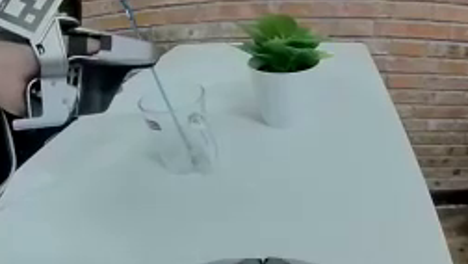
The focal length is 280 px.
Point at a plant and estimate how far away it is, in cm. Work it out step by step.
Location: (279, 43)
Endpoints: (285, 15), (285, 71)
Span in pixels = 71 - 15 = 56 px
Actual span ≈ 8.0 cm
Distance = focal length * actual span / span in pixels = 280 * 8.0 / 56 = 40.0 cm
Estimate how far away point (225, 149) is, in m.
0.404
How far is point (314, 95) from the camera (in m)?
0.532
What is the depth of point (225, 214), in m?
0.304
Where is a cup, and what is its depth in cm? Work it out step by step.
Location: (182, 147)
Endpoints: (153, 133), (207, 121)
Span in pixels = sqrt((207 - 153)^2 + (133 - 121)^2) = 55 px
Actual span ≈ 6.7 cm
Distance = focal length * actual span / span in pixels = 280 * 6.7 / 55 = 34.1 cm
